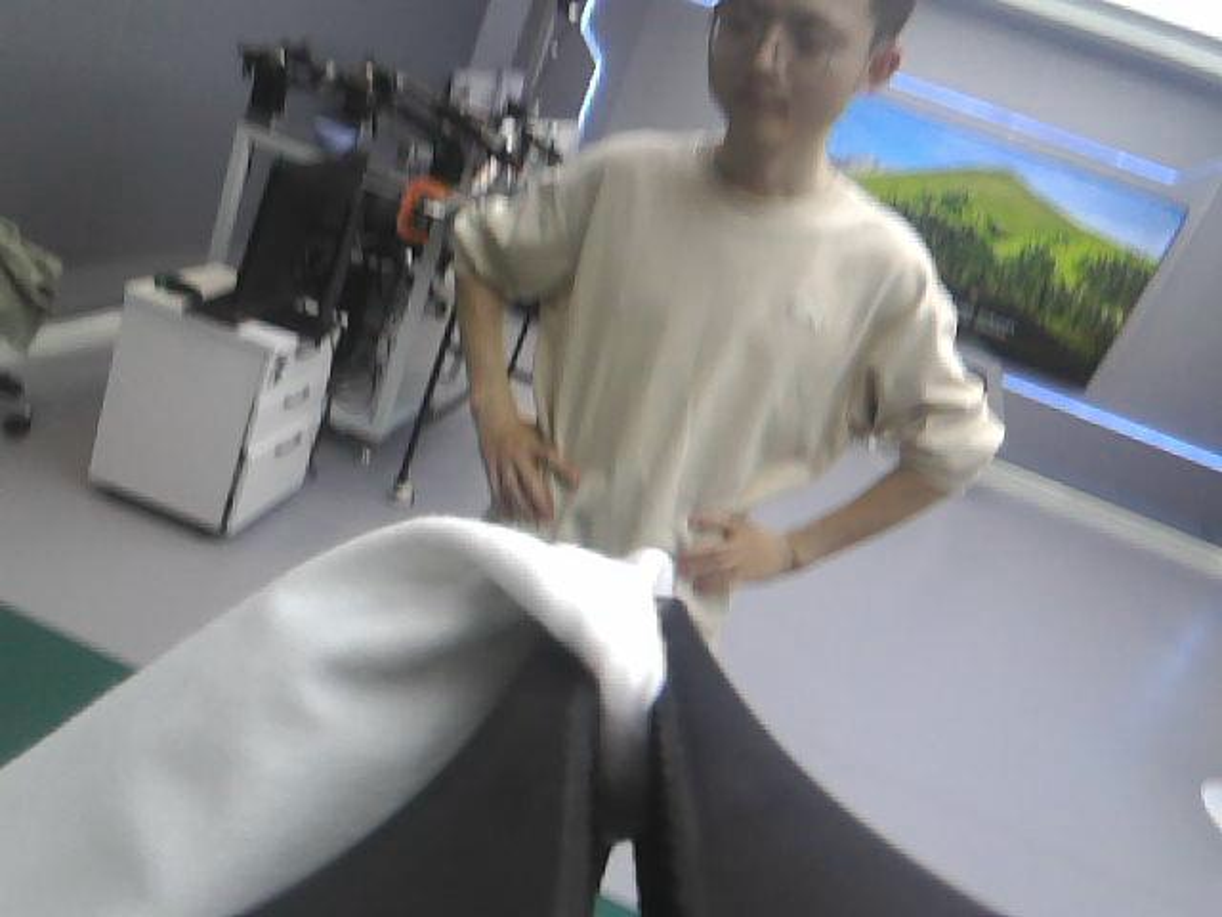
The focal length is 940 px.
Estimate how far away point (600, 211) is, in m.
1.069
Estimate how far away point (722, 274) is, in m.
1.005
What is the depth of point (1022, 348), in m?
4.746
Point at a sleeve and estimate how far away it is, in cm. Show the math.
Pixel: (919, 400)
Edges: (853, 406), (961, 362)
Apparent size = sqrt((961 - 853)**2 + (406 - 362)**2) = 117 px
Physical size ~ 12.4 cm
Depth = focal length * physical size / apparent size = 940 * 12.4 / 117 = 99.6 cm
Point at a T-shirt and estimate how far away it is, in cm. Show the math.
Pixel: (732, 333)
Edges: (536, 395), (931, 266)
Apparent size = sqrt((931 - 536)**2 + (395 - 266)**2) = 416 px
Physical size ~ 47.2 cm
Depth = focal length * physical size / apparent size = 940 * 47.2 / 416 = 106.7 cm
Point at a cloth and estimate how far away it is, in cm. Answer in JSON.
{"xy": [252, 755], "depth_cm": 10.2}
